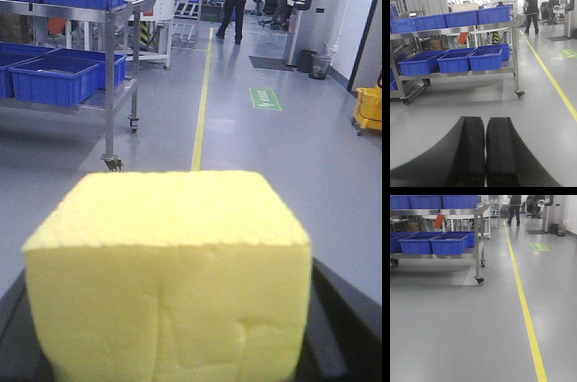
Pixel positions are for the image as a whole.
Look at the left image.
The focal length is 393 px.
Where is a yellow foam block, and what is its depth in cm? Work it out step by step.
Location: (169, 274)
Edge pixels: (25, 276), (310, 276)
Size in the image = 310 − 25 = 285 px
True size ≈ 5.5 cm
Distance from the camera = focal length × true size ÷ size in the image = 393 × 5.5 ÷ 285 = 7.6 cm
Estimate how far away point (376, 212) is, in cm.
210.2
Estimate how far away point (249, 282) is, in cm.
7.5
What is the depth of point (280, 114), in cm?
351.9
